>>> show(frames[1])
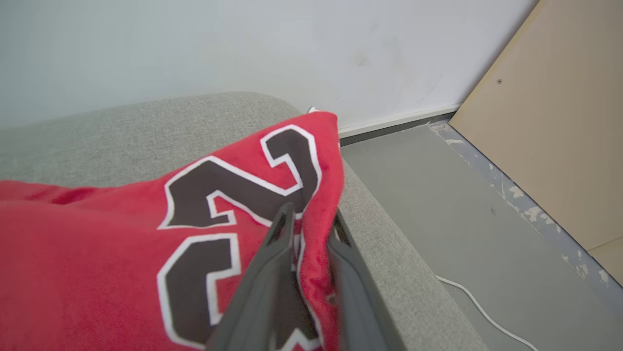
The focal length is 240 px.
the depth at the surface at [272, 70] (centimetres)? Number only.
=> 39.4
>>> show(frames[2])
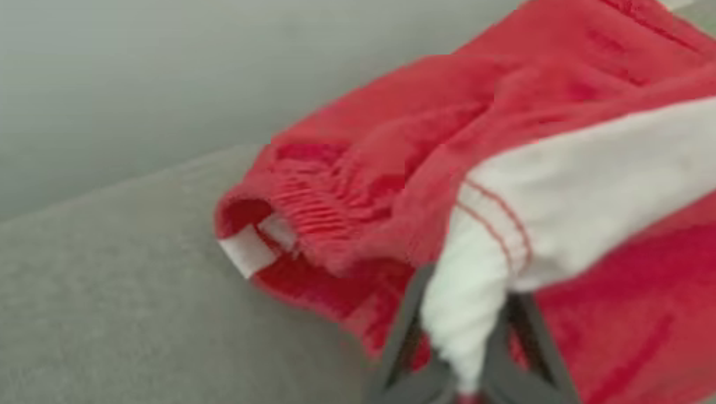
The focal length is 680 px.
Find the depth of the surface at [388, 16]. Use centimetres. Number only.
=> 52.3
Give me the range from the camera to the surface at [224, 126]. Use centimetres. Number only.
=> 52.6
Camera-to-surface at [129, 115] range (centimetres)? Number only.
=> 47.6
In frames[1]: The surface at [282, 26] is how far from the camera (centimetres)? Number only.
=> 34.9
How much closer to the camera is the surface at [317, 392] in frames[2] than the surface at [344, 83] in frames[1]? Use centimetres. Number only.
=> 25.7
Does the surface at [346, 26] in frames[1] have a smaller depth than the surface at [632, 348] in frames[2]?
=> Nope.
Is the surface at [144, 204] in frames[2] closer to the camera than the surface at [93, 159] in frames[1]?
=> Nope.
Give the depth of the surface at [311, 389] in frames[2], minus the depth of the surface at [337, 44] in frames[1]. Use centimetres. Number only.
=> -18.6
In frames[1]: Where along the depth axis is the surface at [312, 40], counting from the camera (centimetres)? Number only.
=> 38.3
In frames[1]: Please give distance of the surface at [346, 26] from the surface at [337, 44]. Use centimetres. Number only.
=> 3.0
